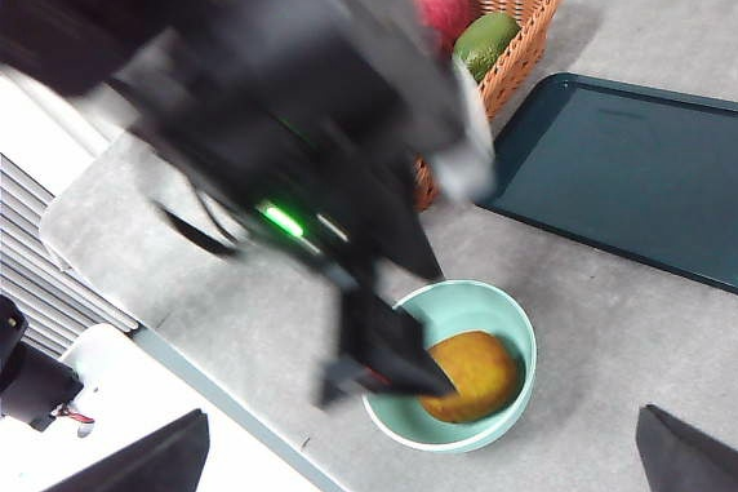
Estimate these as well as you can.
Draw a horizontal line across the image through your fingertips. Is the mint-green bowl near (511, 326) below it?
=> No.
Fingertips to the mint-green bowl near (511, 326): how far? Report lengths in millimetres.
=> 283 mm.
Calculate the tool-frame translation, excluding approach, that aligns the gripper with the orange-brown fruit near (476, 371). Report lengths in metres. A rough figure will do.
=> Right by 0.03 m; down by 0.12 m.
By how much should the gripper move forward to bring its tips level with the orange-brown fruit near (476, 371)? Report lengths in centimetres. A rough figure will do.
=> 23 cm.
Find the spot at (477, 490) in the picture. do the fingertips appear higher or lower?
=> Higher.
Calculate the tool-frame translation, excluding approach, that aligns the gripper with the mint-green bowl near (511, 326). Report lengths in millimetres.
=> Right by 60 mm; down by 99 mm.
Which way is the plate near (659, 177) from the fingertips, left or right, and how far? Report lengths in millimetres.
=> Right by 185 mm.
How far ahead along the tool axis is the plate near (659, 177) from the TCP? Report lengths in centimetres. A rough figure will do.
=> 35 cm.
